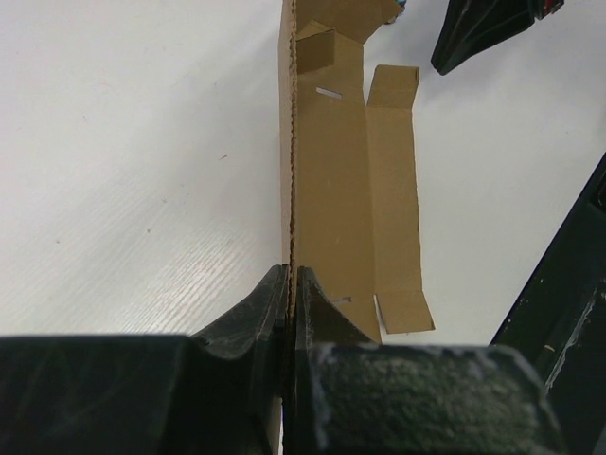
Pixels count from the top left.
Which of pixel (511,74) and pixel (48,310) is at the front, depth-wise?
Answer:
Pixel (48,310) is closest.
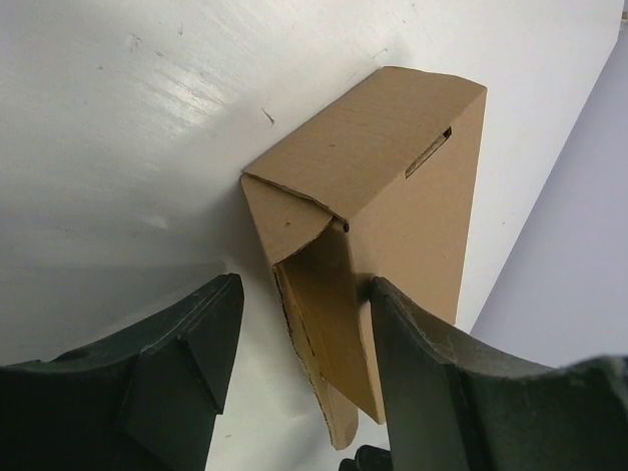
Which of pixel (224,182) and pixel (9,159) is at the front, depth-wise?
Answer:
Pixel (9,159) is closest.
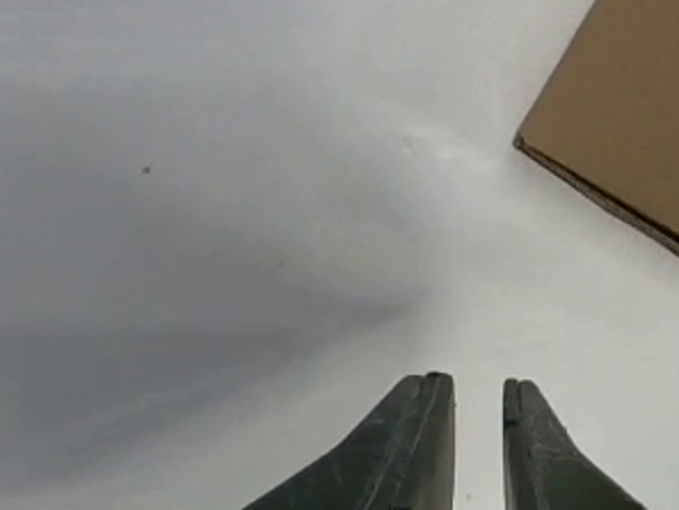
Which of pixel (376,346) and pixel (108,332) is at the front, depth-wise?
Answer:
Pixel (108,332) is closest.
